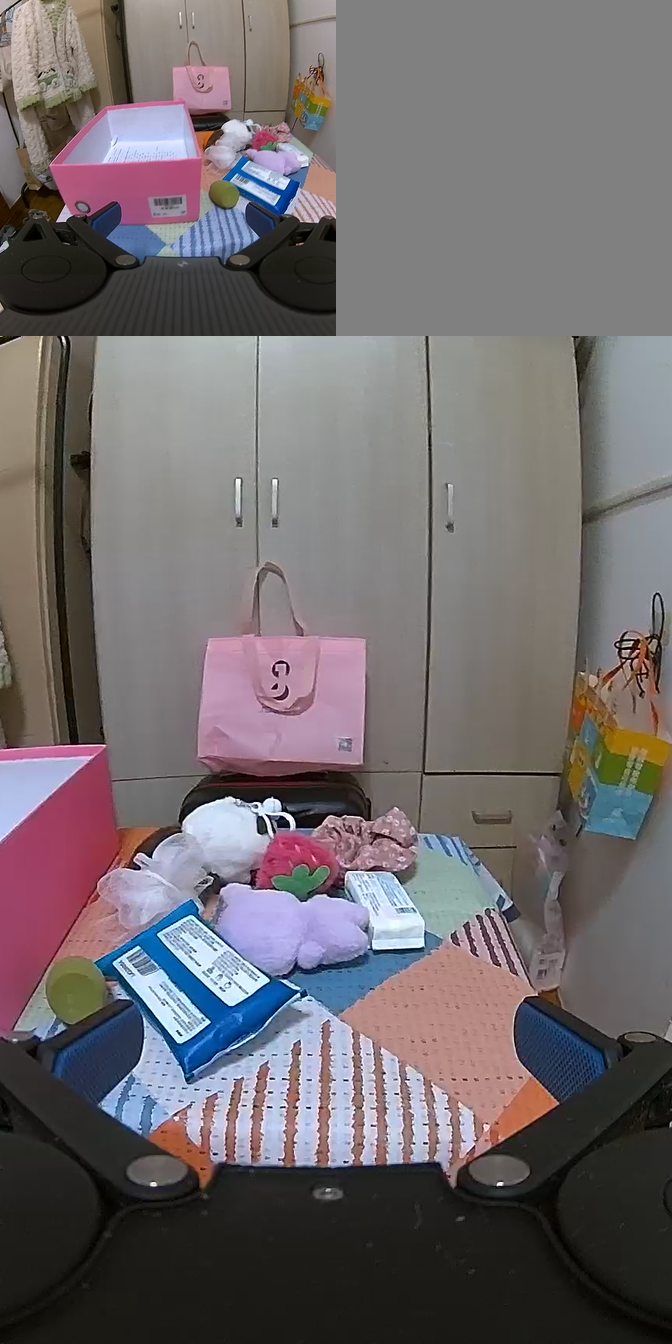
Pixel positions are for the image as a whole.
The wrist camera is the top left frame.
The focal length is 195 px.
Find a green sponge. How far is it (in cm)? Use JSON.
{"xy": [224, 193], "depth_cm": 29.4}
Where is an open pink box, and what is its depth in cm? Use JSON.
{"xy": [127, 180], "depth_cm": 23.3}
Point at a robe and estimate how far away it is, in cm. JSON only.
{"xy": [51, 76], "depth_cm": 73.7}
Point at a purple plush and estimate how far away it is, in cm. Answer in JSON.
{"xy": [275, 160], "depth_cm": 35.8}
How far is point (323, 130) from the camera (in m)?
0.851
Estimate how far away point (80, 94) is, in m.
1.008
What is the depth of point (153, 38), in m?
0.952
